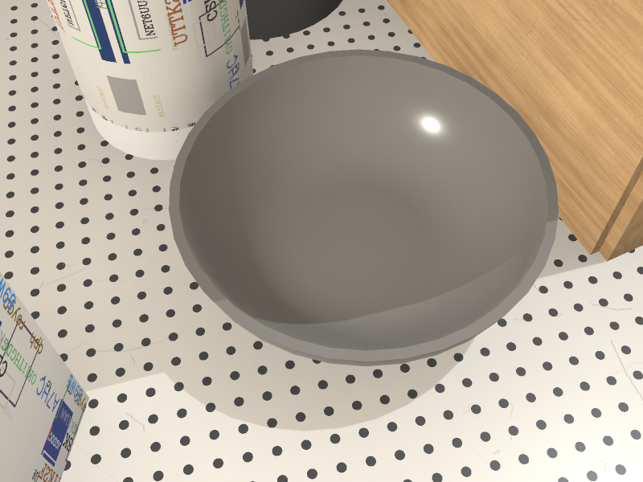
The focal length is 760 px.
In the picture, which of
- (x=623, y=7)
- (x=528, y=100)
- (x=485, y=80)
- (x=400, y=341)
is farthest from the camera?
(x=485, y=80)

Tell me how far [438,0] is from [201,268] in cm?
14.0

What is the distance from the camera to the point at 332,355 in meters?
0.19

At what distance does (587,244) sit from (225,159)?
0.12 metres

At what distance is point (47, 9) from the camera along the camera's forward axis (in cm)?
31.7

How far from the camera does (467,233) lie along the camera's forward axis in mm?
245

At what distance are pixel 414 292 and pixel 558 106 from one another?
7.2 cm

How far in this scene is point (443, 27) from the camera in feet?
0.92

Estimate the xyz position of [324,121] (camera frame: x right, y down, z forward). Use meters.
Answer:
(0.001, -0.041, 0.262)

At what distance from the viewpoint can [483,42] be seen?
260 millimetres

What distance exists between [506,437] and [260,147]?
0.12 meters

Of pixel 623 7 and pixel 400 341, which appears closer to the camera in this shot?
pixel 623 7

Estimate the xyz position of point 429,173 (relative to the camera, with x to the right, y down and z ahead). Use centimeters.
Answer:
(3.7, -2.3, 25.8)

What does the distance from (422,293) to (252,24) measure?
13.4cm

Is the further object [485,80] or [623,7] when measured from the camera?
[485,80]

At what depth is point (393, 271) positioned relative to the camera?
240 millimetres

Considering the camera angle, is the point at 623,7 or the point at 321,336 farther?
the point at 321,336

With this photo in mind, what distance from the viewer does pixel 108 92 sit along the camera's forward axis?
247 mm

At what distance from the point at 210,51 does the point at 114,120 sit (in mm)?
44

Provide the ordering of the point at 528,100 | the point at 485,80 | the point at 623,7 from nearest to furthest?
the point at 623,7
the point at 528,100
the point at 485,80

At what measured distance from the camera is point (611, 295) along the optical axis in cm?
23.9

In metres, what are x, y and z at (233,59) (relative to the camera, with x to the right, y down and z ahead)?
(-0.029, -0.061, 0.253)

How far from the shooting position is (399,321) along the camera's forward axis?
9.00 inches
